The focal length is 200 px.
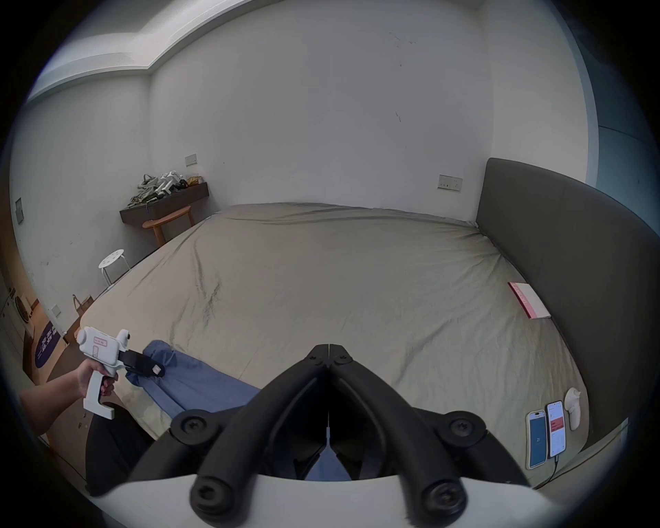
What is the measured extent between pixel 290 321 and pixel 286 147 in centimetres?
123.8

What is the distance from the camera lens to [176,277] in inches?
26.01

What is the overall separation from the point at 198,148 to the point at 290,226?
133.5cm

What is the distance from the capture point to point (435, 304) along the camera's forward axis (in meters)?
0.537

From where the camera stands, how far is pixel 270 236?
96.4 centimetres

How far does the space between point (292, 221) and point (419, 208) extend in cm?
87.2

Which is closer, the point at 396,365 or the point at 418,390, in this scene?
the point at 418,390

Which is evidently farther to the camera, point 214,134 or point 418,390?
point 214,134

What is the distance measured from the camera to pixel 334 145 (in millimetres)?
1151

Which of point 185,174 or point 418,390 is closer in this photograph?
point 418,390

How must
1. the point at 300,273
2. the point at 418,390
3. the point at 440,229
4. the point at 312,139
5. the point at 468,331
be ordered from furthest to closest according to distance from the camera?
the point at 312,139, the point at 440,229, the point at 300,273, the point at 468,331, the point at 418,390

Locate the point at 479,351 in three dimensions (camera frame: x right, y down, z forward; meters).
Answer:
(0.392, 0.228, 0.380)

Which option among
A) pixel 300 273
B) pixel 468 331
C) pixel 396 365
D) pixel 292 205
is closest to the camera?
pixel 396 365

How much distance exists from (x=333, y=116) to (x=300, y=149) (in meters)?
0.328

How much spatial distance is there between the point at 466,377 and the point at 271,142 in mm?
1636

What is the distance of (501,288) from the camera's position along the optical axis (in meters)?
0.576

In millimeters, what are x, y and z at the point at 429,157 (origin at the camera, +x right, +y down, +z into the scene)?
(654, -698, 1048)

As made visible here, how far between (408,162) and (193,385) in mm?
1482

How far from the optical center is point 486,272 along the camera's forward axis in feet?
2.195

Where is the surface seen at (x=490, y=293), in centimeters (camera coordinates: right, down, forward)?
(59.4, 10.7, 56.0)

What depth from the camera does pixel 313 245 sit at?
0.863m

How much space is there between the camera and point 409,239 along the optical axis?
0.912 meters

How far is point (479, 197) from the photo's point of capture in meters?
1.072
